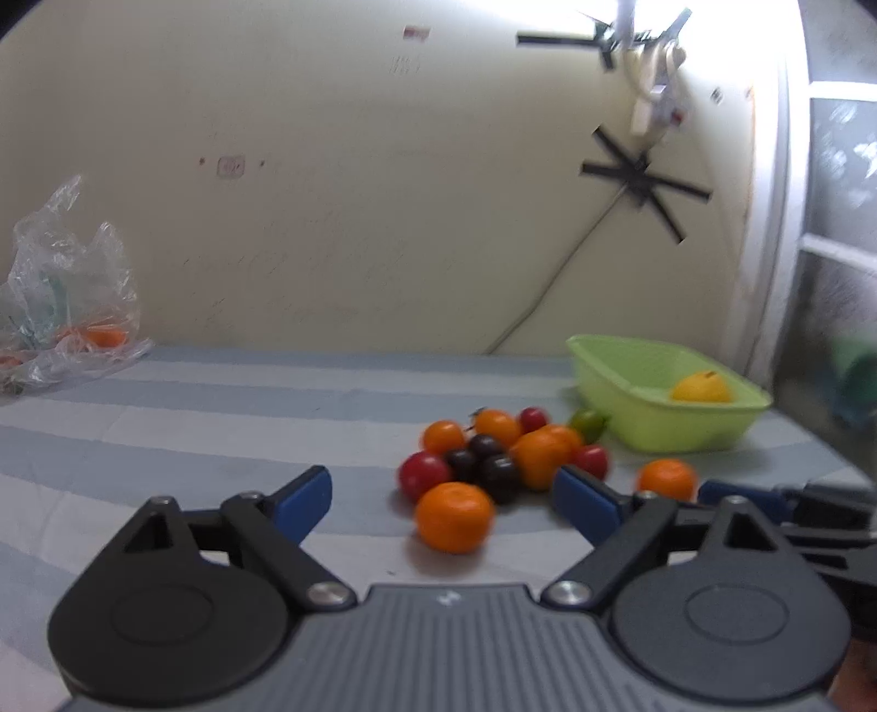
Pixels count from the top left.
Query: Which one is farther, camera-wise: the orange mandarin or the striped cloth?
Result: The striped cloth
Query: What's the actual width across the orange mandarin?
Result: 4.0 cm
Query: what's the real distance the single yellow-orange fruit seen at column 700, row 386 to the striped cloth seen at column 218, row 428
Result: 40.3 cm
